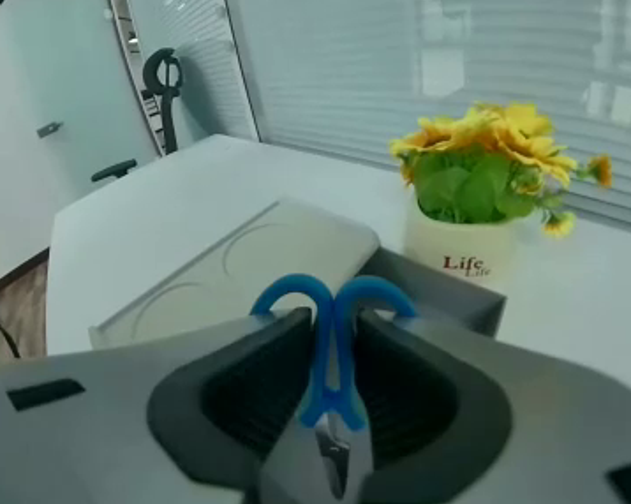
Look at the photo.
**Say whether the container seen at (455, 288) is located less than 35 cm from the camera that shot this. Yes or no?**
Yes

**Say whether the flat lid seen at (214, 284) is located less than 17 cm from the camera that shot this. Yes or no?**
No

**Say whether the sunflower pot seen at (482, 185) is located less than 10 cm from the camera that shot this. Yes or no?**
No

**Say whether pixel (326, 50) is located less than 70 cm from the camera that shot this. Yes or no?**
Yes

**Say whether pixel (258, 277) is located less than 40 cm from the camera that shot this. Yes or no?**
Yes

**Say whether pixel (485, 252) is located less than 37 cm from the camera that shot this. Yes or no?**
Yes

